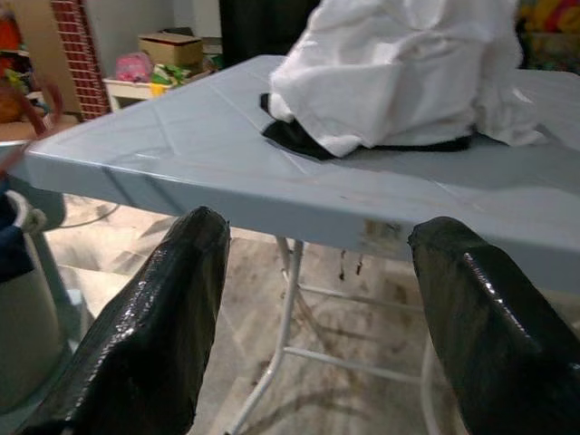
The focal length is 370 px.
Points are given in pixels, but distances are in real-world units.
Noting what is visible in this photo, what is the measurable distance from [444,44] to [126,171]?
0.309 m

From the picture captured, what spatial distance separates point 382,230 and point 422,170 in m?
0.105

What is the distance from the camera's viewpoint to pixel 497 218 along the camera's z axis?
280mm

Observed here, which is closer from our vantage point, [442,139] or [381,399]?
[442,139]

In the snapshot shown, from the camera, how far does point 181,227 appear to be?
8.5 cm

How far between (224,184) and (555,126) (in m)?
0.449

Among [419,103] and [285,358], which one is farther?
[285,358]

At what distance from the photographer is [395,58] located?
1.105ft

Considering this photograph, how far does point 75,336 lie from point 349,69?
77.1 centimetres

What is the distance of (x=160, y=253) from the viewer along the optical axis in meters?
0.072

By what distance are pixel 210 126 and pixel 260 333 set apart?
0.769 meters

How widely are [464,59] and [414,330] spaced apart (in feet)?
2.988

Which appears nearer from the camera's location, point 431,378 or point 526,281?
point 526,281

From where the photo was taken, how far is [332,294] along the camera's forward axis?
1.197m

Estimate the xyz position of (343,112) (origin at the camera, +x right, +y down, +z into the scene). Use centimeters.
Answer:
(5.3, -10.0, 35.8)

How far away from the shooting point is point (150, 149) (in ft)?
1.237

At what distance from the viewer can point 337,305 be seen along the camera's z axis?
1.161m

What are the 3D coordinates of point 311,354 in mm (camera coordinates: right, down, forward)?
(53, 319, 850)

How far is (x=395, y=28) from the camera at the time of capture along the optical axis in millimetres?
348

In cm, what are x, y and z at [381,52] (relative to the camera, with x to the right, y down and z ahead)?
(8.8, -15.5, 34.9)

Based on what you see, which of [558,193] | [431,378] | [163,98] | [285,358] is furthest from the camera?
[285,358]

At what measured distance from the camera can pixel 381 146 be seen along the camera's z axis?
39.7 centimetres

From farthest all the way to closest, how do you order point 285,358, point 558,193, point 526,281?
point 285,358 > point 558,193 > point 526,281
